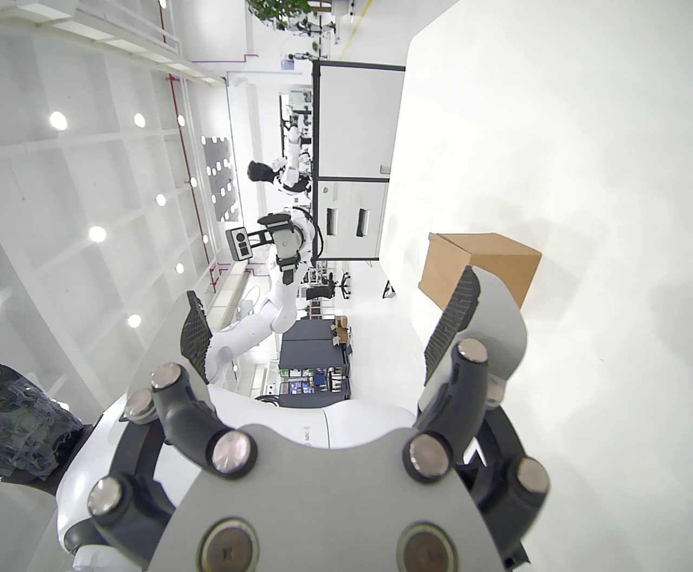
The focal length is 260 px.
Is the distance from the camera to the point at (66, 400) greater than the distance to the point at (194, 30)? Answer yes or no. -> no
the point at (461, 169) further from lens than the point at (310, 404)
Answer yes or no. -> no
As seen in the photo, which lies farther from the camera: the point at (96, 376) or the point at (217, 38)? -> I'd go with the point at (217, 38).
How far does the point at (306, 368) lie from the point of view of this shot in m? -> About 4.92 m from the camera.
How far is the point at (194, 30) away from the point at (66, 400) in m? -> Roughly 7.30 m in a straight line.
